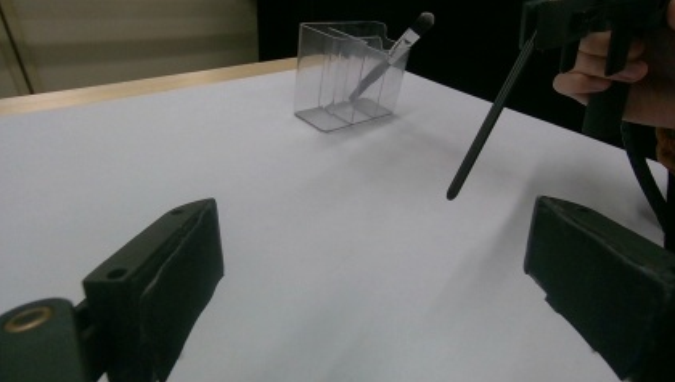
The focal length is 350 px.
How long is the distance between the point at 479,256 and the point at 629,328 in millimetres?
208

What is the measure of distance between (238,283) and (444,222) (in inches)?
6.72

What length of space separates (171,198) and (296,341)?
0.482 ft

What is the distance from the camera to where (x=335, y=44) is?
0.33 meters

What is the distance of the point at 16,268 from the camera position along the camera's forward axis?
0.637 feet

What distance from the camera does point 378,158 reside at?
358 millimetres

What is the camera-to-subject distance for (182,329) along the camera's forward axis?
7.1cm

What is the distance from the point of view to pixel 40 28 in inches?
44.71

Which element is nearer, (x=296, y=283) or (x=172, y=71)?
(x=296, y=283)

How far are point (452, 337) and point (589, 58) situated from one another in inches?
8.98

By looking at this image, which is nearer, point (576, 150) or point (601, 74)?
point (601, 74)

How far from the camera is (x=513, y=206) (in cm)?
32.5

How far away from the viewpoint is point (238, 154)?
0.32 metres

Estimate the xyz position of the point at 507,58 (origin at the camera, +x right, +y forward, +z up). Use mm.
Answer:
(378, 771, 296)

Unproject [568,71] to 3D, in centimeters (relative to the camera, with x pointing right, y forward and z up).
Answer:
(16.3, 24.4, 8.5)

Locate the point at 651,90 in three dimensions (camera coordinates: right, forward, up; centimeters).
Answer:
(24.9, 27.3, 8.0)

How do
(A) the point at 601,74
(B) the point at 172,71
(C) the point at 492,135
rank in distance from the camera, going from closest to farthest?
(A) the point at 601,74, (C) the point at 492,135, (B) the point at 172,71

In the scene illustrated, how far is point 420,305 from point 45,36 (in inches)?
58.96

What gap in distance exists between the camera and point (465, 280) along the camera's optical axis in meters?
0.24

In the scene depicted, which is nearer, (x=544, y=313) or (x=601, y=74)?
(x=544, y=313)

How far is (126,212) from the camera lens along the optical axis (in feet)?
0.79

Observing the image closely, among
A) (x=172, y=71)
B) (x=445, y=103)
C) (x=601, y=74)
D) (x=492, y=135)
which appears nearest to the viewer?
(x=601, y=74)

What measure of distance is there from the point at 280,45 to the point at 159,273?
1.37 m
